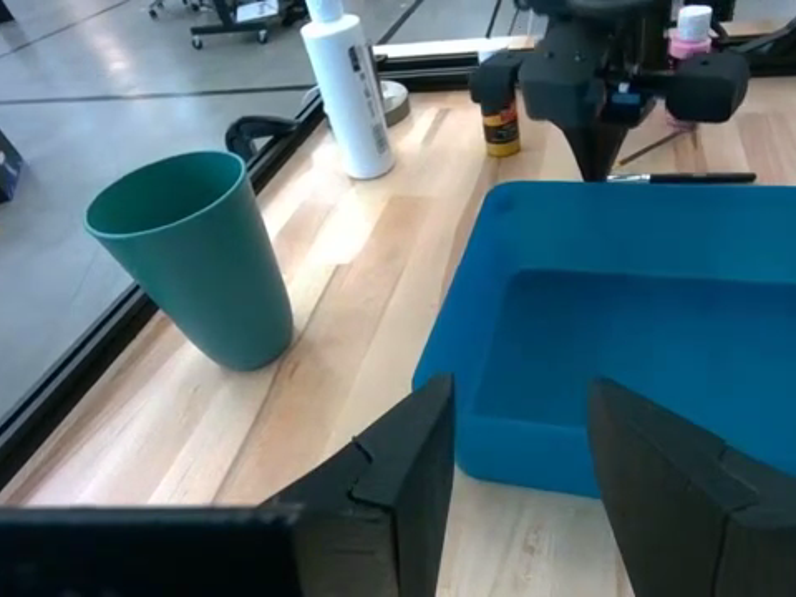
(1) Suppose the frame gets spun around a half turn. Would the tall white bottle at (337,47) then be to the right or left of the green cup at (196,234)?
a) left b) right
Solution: a
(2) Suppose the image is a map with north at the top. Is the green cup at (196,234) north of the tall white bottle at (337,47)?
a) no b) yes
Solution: a
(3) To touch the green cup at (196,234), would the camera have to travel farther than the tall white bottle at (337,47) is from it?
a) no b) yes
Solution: a
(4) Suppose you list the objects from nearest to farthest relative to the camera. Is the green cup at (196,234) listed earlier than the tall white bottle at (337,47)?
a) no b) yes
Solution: b
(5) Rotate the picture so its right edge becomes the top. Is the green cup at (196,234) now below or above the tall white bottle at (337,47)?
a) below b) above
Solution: a
